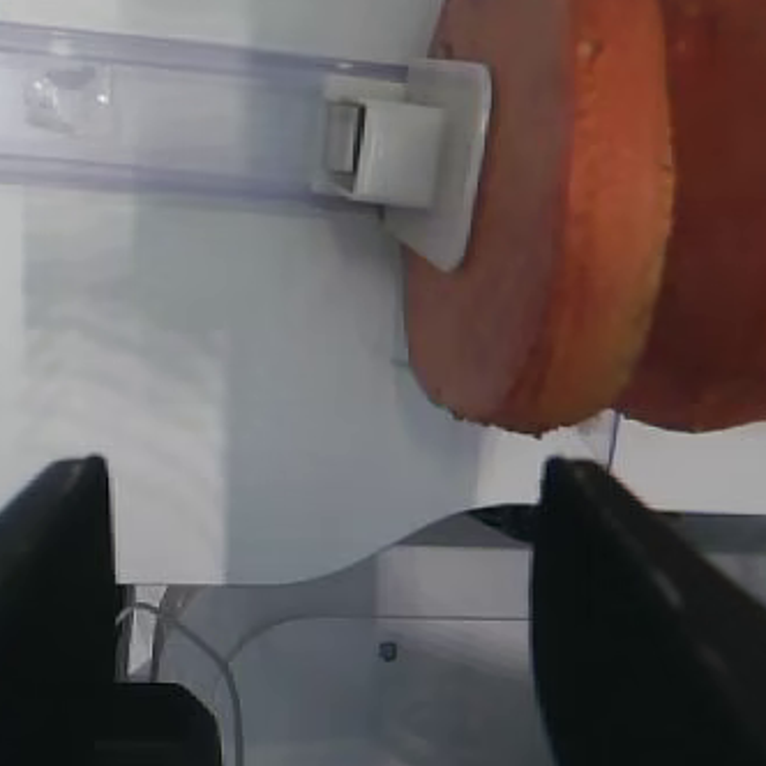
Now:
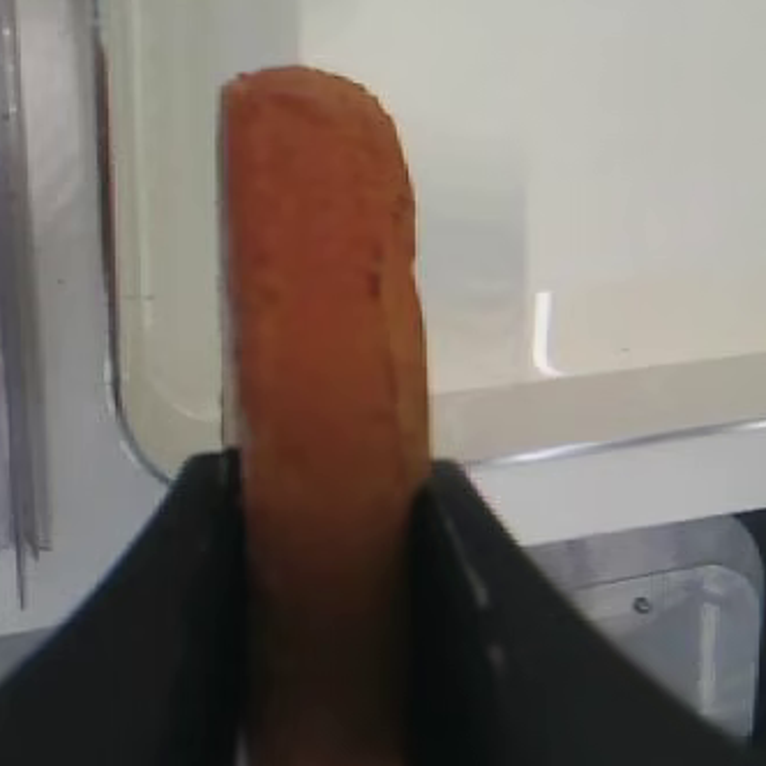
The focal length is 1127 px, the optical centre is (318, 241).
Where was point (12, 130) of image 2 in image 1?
hidden
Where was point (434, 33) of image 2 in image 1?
out of view
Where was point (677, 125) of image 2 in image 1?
out of view
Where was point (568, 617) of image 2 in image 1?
on the gripper
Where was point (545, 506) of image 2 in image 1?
out of view
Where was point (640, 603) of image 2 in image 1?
out of view
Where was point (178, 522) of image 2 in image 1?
on the gripper
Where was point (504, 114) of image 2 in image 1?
out of view
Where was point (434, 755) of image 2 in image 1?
on the gripper
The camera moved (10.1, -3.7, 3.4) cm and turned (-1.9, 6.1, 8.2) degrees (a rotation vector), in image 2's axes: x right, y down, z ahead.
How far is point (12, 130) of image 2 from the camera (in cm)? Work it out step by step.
Same point in image 1: hidden, so can't triangulate
Depth by eye: about 23.1 cm
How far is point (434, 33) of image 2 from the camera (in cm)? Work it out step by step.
Same point in image 1: out of view, so can't triangulate
Depth by eye: about 25.4 cm
